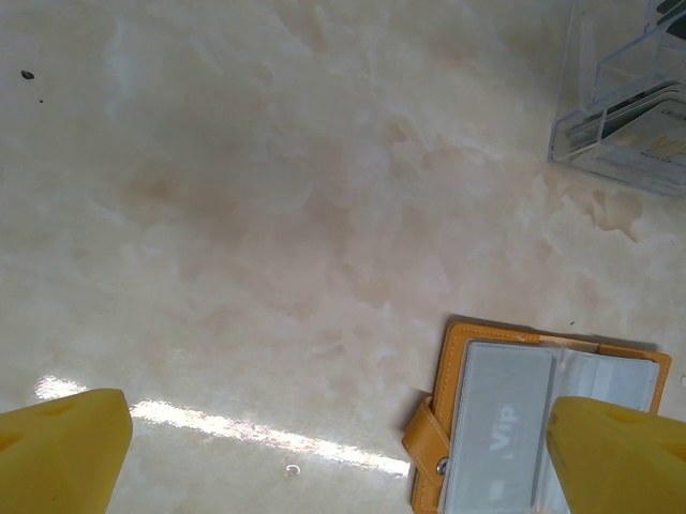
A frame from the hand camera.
Prompt: side-to-side offset of the grey card near (498, 423) from fingertips
[a] 0.085 m left [b] 0.085 m right
Response: b

Prompt: Determine how far the end effector tips are from the flat tan card holder near (536, 429).
[a] 0.184 m [b] 0.126 m [c] 0.269 m
Response: a

Prompt: vertical distance from gripper axis to the grey card near (498, 423) (tool frame)?
[a] 0.104 m down [b] 0.104 m up
Response: a

Prompt: Tell me how much farther the gripper must advance to line up with the grey card near (498, 423).
[a] 0.164 m [b] 0.093 m
Response: b

